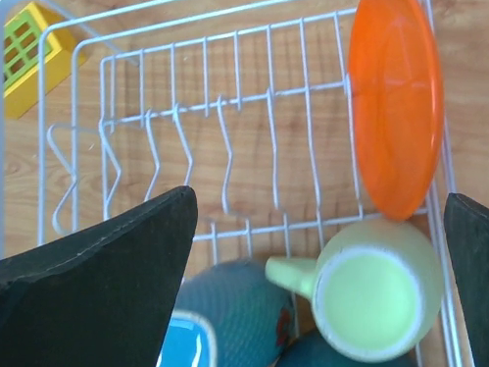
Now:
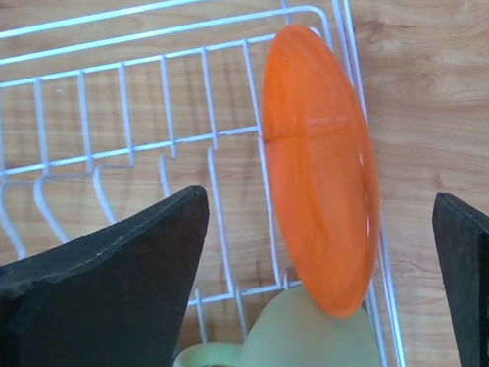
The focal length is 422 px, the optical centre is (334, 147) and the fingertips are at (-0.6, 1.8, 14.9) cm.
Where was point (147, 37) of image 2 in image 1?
[256, 7]
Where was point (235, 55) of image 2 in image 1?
[327, 28]
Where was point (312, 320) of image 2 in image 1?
[380, 232]
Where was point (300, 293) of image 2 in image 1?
[371, 222]
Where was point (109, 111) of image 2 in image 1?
[223, 74]
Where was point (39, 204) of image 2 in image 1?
[166, 146]
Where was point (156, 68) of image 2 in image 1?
[262, 38]
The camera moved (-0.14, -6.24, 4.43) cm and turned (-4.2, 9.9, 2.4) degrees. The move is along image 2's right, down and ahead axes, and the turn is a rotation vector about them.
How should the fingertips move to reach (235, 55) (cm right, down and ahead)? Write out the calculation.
Same point in image 1: (327, 28)
Lens distortion: small
Without the rotation = (327, 28) rotated by (4.2, -9.9, -2.4) degrees = (246, -7)
Shift in y = -7 - 55 = -62 px
Pixels from centre = -7 - 147 = -154 px
Depth = (focal length * move down - pixels from centre * move ahead) / shift = (422 * (-6.24) - (-154) * 4.43) / (-62) = (-2633.28 - (-682.22)) / (-62) = -1951.06 / (-62) = 31.5 cm
Right of the camera = (x - centre x) * depth / focal length = (235 - 334) * 31.5 / 422 = -7.4 cm
Down from the camera = (y - centre y) * depth / focal length = (55 - 147) * 31.5 / 422 = -6.9 cm
From the fingertips = (right, down, depth) - fingertips = (-7.4, -6.9, 31.5) - (-0.6, 1.8, 14.9) = (-6.8, -8.7, 16.6) cm
Between the fingers? no
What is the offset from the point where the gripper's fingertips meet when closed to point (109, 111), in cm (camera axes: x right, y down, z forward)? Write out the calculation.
Same point in image 1: (223, 74)
Lens distortion: small
Without the rotation = (223, 74) rotated by (4.2, -9.9, -2.4) degrees = (134, 42)
Shift in y = 42 - 111 = -69 px
Pixels from centre = 42 - 147 = -105 px
Depth = (focal length * move down - pixels from centre * move ahead) / shift = (422 * (-6.24) - (-105) * 4.43) / (-69) = (-2633.28 - (-465.15)) / (-69) = -2168.13 / (-69) = 31.4 cm
Right of the camera ~ -17.0 cm
Down from the camera ~ -2.7 cm
From the fingertips = (right, down, depth) - fingertips = (-17.0, -2.7, 31.4) - (-0.6, 1.8, 14.9) = (-16.4, -4.5, 16.5) cm
Between the fingers? no
